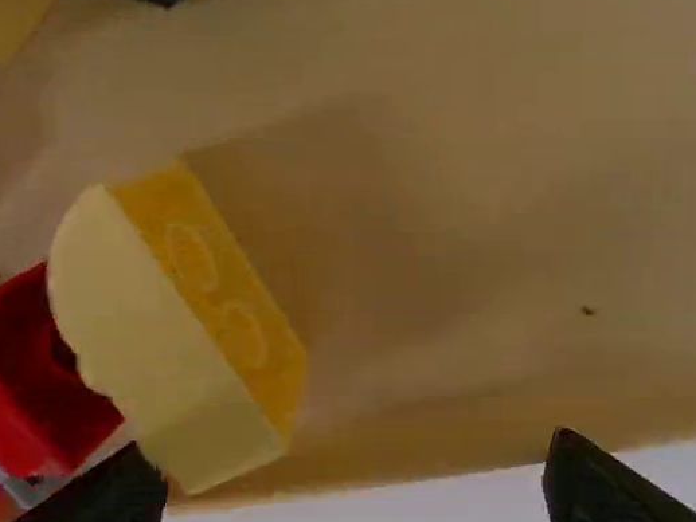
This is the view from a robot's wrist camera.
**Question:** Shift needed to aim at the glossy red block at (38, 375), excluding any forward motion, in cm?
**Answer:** Left: 5.2 cm, then up: 1.9 cm

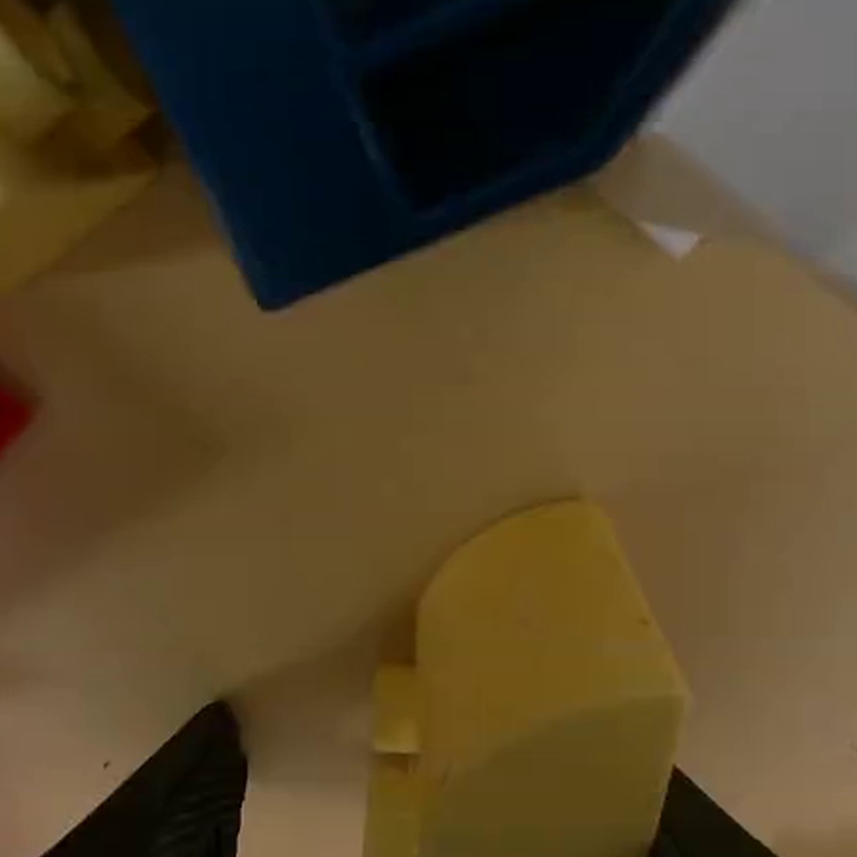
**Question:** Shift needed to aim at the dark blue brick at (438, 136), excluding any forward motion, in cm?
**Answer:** Right: 0.2 cm, then up: 7.1 cm

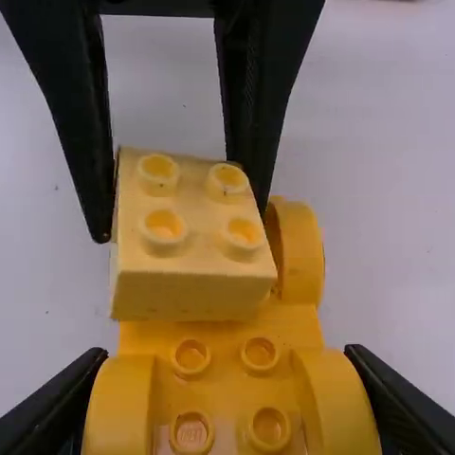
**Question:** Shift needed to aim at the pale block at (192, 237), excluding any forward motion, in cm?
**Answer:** Left: 0.8 cm, then up: 3.8 cm

